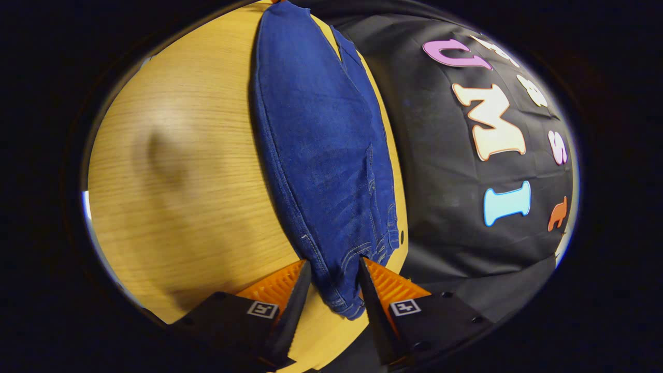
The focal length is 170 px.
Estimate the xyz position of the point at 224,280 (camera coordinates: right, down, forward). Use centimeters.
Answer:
(-6.8, 6.5, 7.3)

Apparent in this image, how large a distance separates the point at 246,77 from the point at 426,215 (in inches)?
28.93

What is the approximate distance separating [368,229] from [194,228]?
22.0 centimetres

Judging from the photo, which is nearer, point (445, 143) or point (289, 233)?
point (289, 233)

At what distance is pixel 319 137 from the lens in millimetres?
165

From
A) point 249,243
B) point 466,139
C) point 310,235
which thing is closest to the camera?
point 249,243

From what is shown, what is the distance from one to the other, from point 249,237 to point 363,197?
0.173 m

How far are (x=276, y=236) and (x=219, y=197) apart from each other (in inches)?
2.14

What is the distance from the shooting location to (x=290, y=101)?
0.431 feet

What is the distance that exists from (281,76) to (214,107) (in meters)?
0.080

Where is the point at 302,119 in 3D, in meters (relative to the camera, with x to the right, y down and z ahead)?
(-0.028, -0.077, 0.145)

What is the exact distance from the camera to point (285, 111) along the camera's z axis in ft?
0.416

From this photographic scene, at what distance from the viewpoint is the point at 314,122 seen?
6.30 inches

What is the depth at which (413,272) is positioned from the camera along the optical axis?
0.717 metres

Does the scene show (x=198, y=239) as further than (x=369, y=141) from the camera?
No

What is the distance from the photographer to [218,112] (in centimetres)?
8.1

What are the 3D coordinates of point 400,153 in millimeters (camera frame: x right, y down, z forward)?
(277, -172, 617)

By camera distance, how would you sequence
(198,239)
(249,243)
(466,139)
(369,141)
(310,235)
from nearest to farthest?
(198,239)
(249,243)
(310,235)
(369,141)
(466,139)

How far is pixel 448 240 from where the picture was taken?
57.5 centimetres

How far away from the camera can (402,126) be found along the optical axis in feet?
1.903

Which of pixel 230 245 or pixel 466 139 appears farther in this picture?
pixel 466 139

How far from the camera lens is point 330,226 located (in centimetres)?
16.1

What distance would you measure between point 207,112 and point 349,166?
6.97 inches
